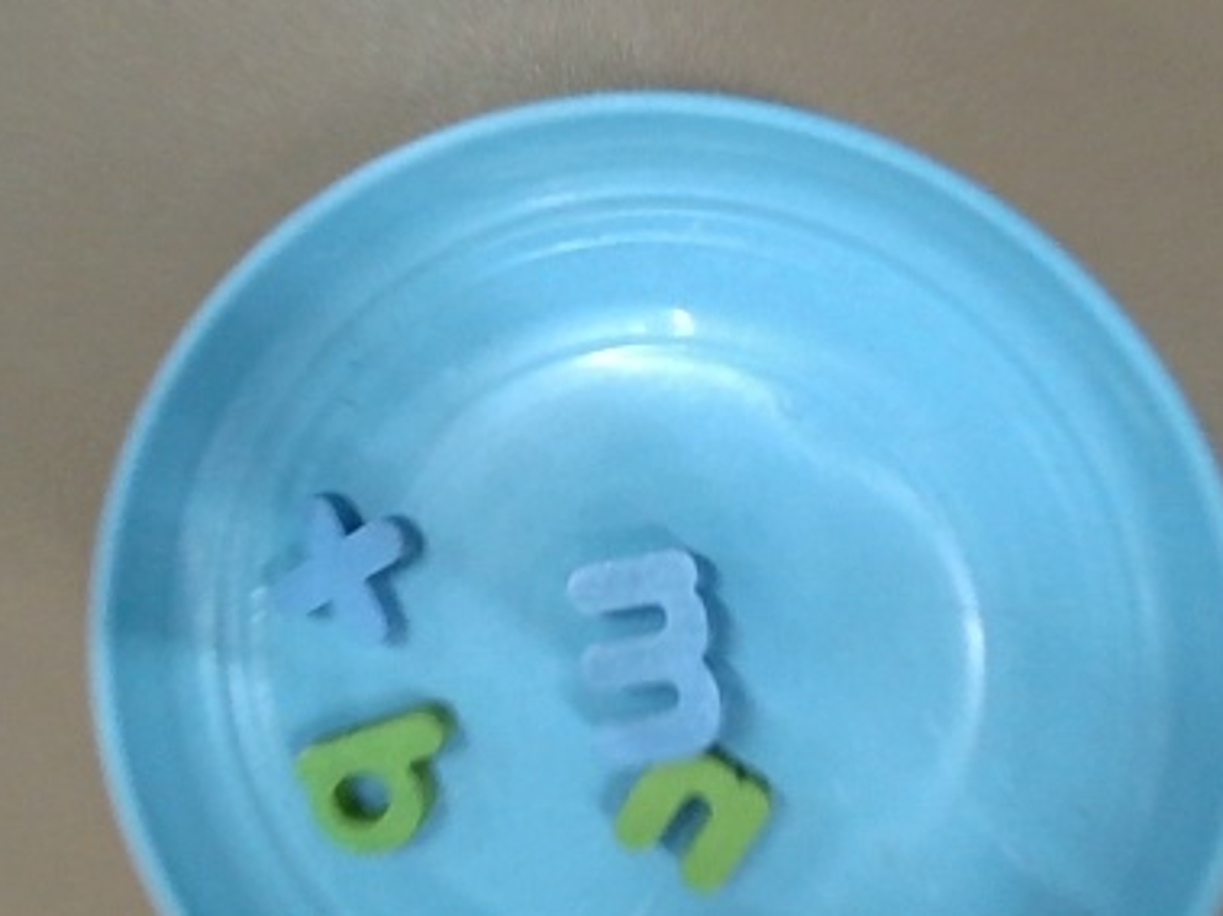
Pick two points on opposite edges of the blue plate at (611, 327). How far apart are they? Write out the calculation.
True span: about 19.7 cm
Edge pixels: (153, 888), (1191, 417)
Span in the image = sqrt((1191 - 153)^2 + (888 - 417)^2) = 1140 px
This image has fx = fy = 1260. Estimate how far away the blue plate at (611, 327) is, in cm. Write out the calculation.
Depth = focal length * true span / span in the image = 1260 * 19.7 / 1140 = 21.8 cm
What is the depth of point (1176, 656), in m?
0.204
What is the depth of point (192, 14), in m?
0.228
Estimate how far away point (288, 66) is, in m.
0.228
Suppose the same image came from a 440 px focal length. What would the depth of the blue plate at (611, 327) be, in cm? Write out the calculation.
Depth = focal length * true span / span in the image = 440 * 19.7 / 1140 = 7.6 cm
